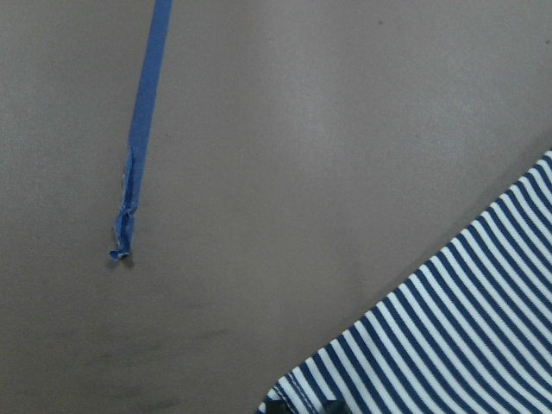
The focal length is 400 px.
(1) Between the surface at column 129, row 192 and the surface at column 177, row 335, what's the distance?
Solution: Around 2.8 in
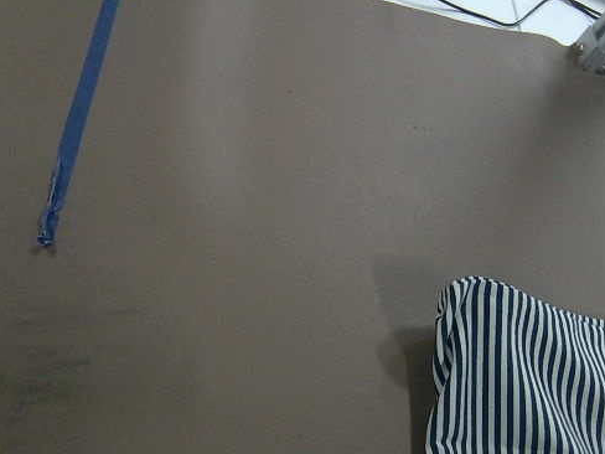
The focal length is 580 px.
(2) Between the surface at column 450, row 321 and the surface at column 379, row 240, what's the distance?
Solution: Around 2.7 in
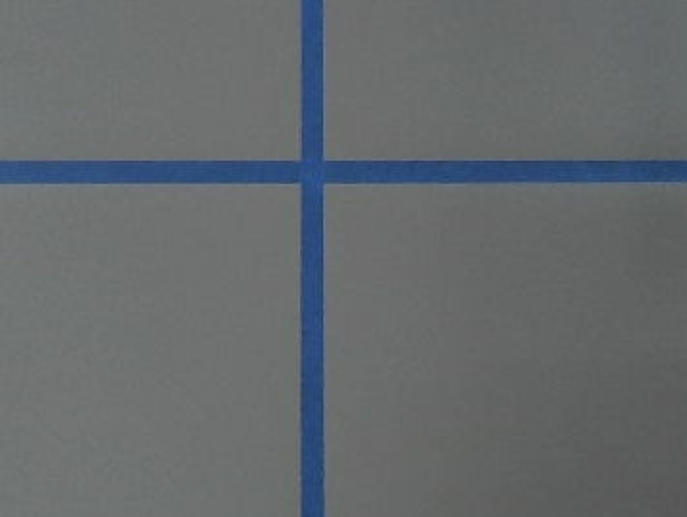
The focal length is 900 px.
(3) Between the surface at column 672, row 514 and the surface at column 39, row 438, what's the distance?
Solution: Around 10.7 in
